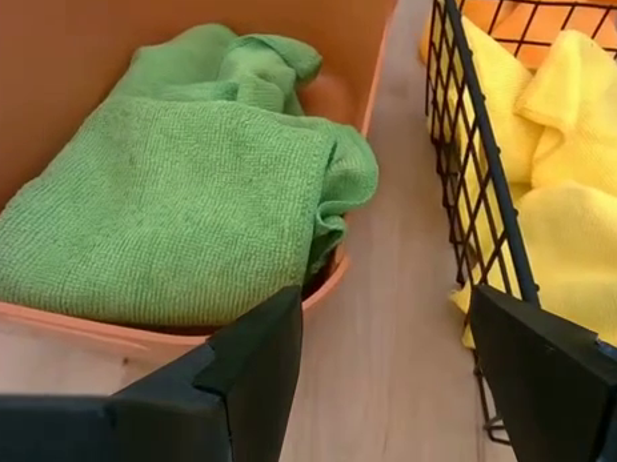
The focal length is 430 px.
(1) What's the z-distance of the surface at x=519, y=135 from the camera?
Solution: about 273 millimeters
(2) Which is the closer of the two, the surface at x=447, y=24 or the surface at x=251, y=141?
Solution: the surface at x=251, y=141
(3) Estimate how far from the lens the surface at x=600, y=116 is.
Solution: about 270 millimeters
